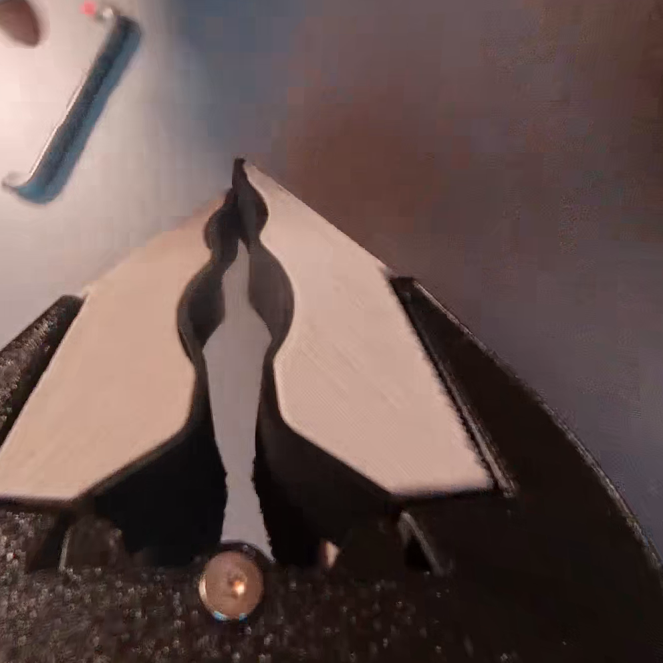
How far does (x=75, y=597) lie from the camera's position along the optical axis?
5.2 cm

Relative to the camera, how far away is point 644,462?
166 mm

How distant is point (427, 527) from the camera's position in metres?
0.068

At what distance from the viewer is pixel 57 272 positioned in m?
0.186

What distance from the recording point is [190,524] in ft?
0.561

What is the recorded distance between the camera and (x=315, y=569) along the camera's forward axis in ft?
0.556

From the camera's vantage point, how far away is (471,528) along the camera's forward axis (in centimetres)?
6.9

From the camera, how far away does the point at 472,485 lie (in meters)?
0.073

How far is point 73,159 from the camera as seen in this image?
190 mm
